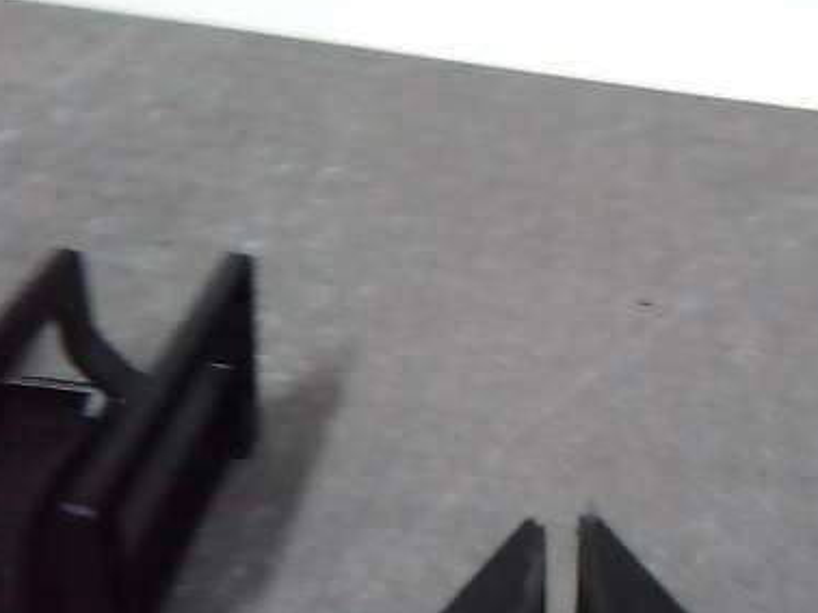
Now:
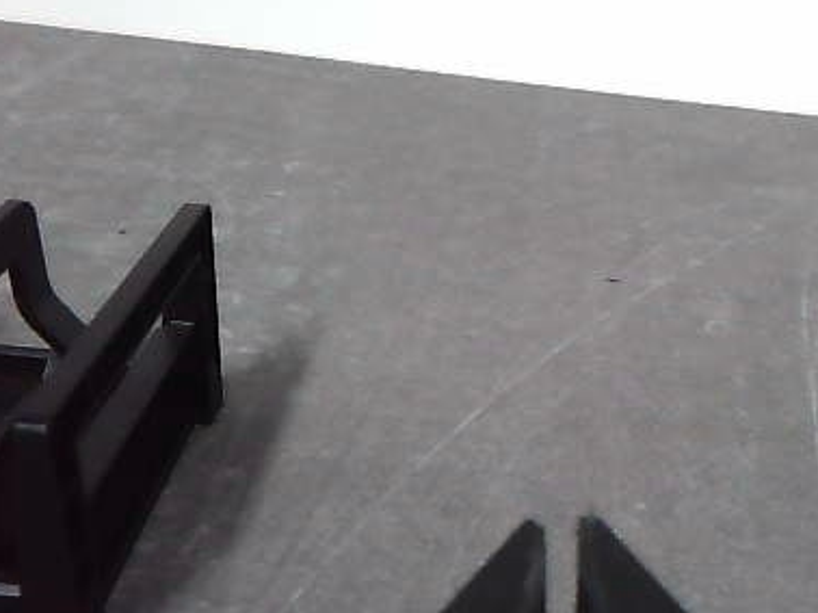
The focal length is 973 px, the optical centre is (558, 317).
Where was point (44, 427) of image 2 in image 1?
[91, 511]
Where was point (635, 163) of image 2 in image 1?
[669, 169]
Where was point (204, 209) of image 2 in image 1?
[246, 259]
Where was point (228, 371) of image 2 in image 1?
[263, 401]
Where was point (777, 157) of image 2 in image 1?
[814, 162]
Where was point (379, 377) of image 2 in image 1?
[410, 408]
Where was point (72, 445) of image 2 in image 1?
[116, 519]
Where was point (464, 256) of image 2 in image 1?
[495, 274]
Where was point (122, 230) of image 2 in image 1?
[163, 243]
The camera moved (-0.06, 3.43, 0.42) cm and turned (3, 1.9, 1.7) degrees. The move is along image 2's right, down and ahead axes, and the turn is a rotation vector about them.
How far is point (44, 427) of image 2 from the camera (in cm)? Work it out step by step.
Match in image 1: (91, 511)
Lens distortion: small
With the camera's turn undone = (91, 511) rotated by (-3, -1.9, -1.7) degrees = (51, 583)
Disparity in y = 583 - 427 = 156 px
Pixels from centre = 583 - 317 = 266 px
Depth = (focal length * move down - pixels from centre * move ahead) / disparity = (973 * 3.43 - 266 * 0.42) / 156 = (3337.39 - 111.72) / 156 = 3225.67 / 156 = 20.7 cm
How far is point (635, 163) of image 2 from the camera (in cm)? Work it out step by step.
Match in image 1: (669, 169)
Lens distortion: small
With the camera's turn undone = (669, 169) rotated by (-3, -1.9, -1.7) degrees = (632, 218)
Disparity in y = 218 - 163 = 55 px
Pixels from centre = 218 - 317 = -99 px
Depth = (focal length * move down - pixels from centre * move ahead) / disparity = (973 * 3.43 - (-99) * 0.42) / 55 = (3337.39 - (-41.58)) / 55 = 3378.97 / 55 = 61.4 cm
